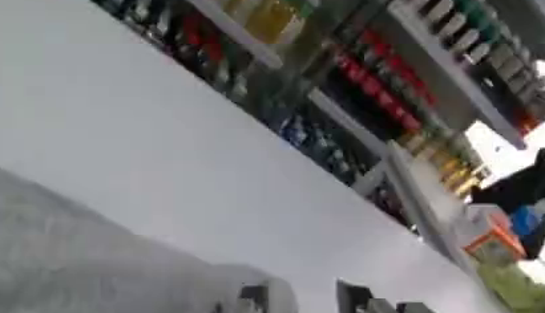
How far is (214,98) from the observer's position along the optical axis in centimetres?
55.5

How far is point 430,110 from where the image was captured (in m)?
1.566

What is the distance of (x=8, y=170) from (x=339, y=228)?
38.2cm

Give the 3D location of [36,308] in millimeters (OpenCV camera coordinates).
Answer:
(-109, 70, 198)

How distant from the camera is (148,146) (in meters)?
0.372

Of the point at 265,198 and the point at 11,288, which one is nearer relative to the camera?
the point at 11,288

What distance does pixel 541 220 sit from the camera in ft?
4.049

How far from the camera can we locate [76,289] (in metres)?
0.218

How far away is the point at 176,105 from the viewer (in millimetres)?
465

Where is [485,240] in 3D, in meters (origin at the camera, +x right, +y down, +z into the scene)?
(0.507, 0.200, 1.017)

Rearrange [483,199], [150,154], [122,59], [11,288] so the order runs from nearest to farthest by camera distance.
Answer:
[11,288] → [150,154] → [122,59] → [483,199]

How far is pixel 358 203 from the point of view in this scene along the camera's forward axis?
26.39 inches

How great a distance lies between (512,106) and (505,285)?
945 mm

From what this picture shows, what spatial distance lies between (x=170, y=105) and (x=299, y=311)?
243 mm

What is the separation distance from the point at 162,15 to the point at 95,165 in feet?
3.744

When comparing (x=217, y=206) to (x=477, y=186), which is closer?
(x=217, y=206)

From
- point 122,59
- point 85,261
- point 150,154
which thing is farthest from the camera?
point 122,59

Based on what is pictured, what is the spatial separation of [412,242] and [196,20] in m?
0.994

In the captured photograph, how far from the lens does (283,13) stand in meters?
1.305

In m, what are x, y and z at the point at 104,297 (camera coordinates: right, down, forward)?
(-0.088, 0.075, 0.227)

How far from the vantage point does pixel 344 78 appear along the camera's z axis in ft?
4.756

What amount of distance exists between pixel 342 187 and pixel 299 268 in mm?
286

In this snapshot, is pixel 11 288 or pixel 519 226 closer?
pixel 11 288
